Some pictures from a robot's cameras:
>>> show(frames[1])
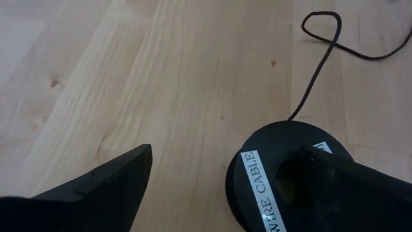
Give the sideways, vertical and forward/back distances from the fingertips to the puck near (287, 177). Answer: right 3.1 centimeters, down 1.0 centimeters, back 0.6 centimeters
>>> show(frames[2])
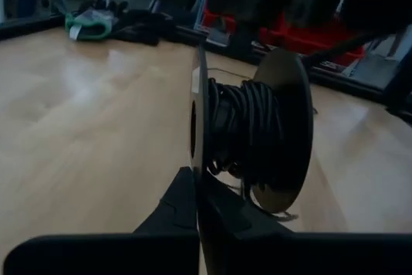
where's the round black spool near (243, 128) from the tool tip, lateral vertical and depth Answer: right 1.8 centimeters, up 2.3 centimeters, forward 0.3 centimeters
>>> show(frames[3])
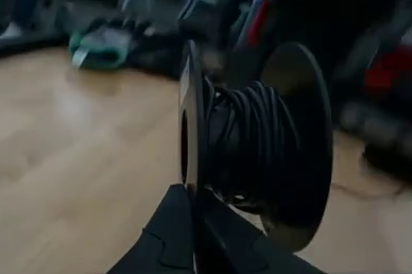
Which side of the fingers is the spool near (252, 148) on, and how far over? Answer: right 2.0 centimeters
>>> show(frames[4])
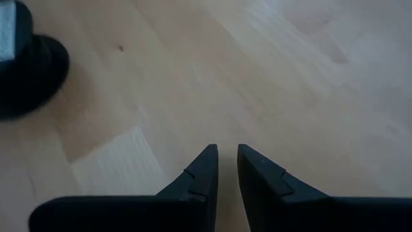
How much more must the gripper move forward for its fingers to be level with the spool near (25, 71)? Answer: about 1.9 centimeters
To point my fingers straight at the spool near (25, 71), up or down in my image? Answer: up
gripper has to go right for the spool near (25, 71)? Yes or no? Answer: no
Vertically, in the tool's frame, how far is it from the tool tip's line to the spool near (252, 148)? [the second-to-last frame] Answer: up 1.4 centimeters
